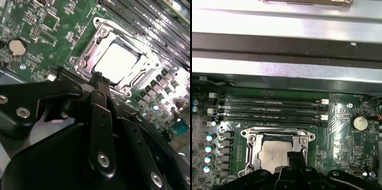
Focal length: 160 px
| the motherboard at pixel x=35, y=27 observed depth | 0.181 m. |
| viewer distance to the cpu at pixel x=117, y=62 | 0.197 m. |
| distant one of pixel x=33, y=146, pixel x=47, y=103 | Pixel x=47, y=103. |
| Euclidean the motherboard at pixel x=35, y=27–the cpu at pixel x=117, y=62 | 0.107 m. |
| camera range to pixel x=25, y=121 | 0.067 m. |
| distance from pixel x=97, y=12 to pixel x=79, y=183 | 0.169 m. |
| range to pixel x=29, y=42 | 0.191 m. |
